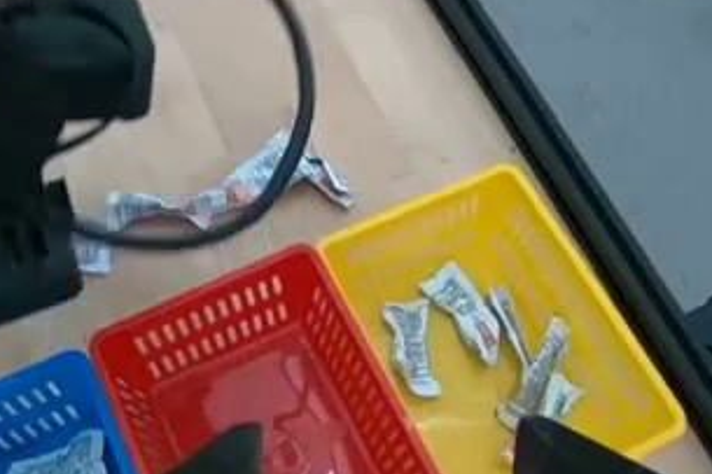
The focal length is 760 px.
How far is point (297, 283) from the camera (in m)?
0.37
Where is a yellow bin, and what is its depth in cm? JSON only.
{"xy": [484, 225], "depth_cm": 39.8}
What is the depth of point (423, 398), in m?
0.38
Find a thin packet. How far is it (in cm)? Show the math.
Pixel: (447, 288)
Edges: (436, 274), (498, 350)
Apparent size = √((498 − 436)² + (350 − 274)²) = 98 px
Real size ≈ 5.2 cm
Depth = focal length × real size / apparent size = 760 × 5.2 / 98 = 40.3 cm
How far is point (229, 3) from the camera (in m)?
0.49
